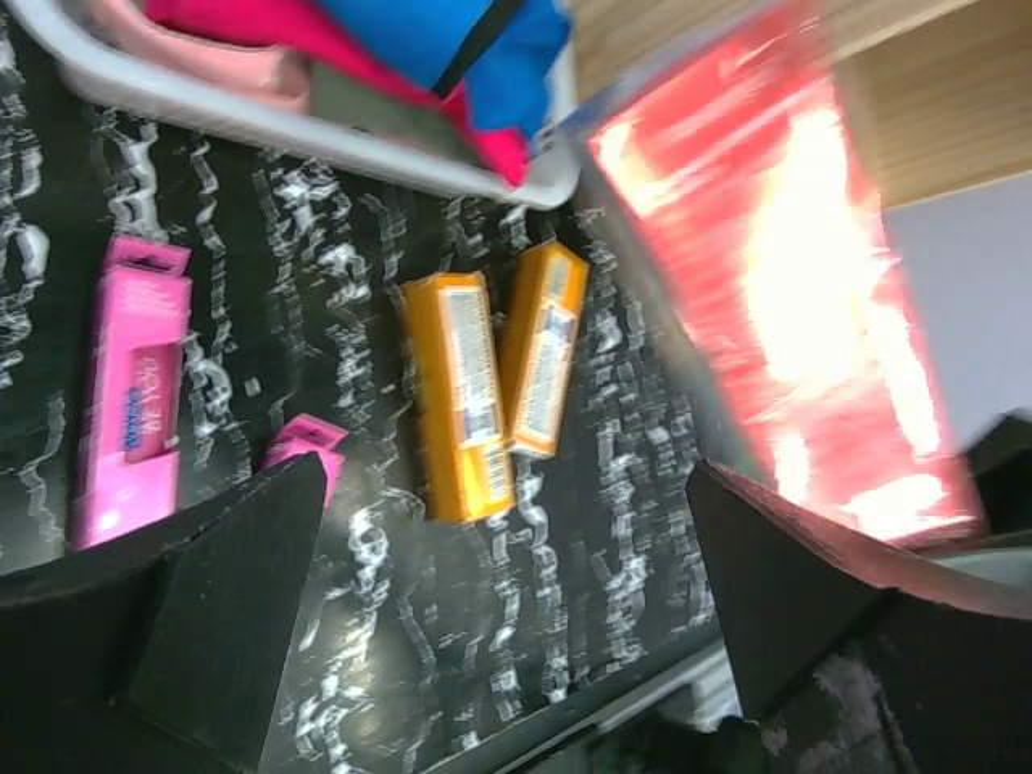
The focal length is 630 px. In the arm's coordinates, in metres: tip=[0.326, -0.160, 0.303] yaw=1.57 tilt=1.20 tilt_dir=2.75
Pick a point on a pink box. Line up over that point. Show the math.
Pink box: pixel (131, 455)
Where the gripper would land: (170, 484)
Offset right in the image ≈ -0.019 m
Offset up in the image ≈ 0.014 m
Image right, in the arm's axes = (cos(yaw), sin(yaw)) = (cos(1.57), sin(1.57)) = (0.001, 1.000)
Image up, in the arm's axes = (-sin(yaw), cos(yaw)) = (-1.000, 0.001)
Move = offset right * image right + offset up * image up = -0.019 * (0.001, 1.000) + 0.014 * (-1.000, 0.001) = (-0.014, -0.019) m
New position = tip + move = (0.326, -0.160) + (-0.014, -0.019) = (0.312, -0.179) m
Distance to move = sqrt((-0.014)^2 + (-0.019)^2) = 0.024 m
Already lined up (within 0.02 m)? 0.024 >= 0.02, so no
